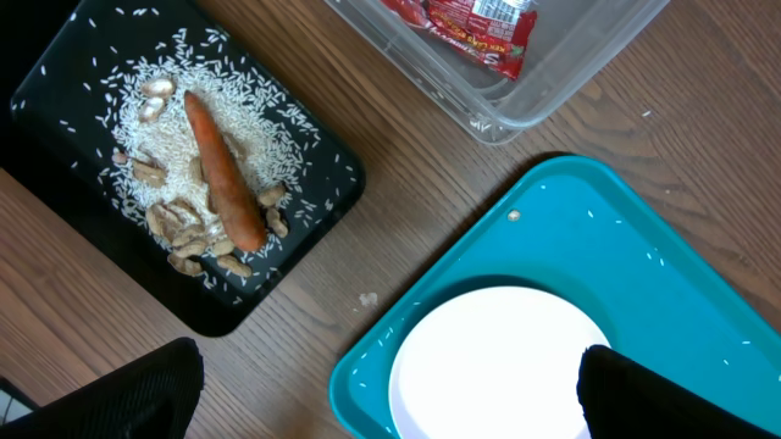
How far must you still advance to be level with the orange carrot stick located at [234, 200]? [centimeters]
20.5

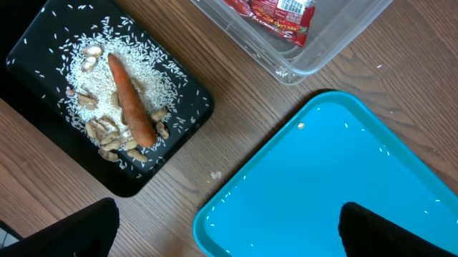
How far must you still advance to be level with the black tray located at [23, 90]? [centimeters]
24.0

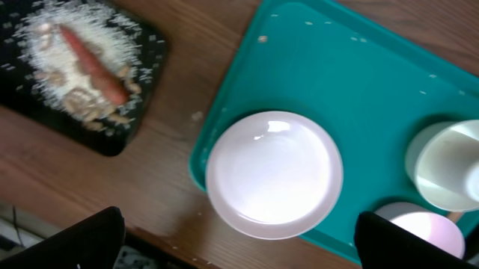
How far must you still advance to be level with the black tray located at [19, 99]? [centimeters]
26.3

